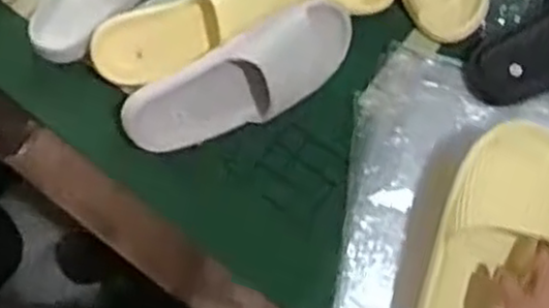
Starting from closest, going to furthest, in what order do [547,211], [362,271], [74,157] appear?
[547,211], [362,271], [74,157]

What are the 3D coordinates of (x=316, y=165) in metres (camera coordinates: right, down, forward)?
(0.046, 0.012, 0.837)

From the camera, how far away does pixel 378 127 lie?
0.85 m

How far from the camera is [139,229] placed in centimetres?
85.4

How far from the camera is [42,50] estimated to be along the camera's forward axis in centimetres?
89.0

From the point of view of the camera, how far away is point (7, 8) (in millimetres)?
938

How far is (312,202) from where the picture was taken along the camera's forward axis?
0.84 meters

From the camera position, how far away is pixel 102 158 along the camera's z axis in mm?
917

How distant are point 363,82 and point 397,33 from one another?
6.8 cm

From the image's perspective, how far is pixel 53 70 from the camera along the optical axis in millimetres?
937

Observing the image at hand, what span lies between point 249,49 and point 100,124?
0.748 feet

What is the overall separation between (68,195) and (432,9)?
44.8cm

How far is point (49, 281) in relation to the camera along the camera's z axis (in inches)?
57.55

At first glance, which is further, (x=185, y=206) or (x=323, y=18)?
(x=185, y=206)

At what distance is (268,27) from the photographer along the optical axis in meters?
0.80

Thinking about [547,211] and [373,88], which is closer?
[547,211]

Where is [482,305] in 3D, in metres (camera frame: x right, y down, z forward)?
(0.194, 0.141, 0.717)

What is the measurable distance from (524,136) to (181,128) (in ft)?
1.17

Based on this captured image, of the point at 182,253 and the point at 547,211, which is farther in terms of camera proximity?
the point at 182,253

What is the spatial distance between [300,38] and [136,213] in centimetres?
25.8

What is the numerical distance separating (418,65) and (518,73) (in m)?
0.11

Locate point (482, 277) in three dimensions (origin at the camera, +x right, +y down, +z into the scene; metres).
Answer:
(0.195, 0.116, 0.721)

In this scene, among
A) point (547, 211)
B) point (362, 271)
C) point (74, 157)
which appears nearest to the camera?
point (547, 211)
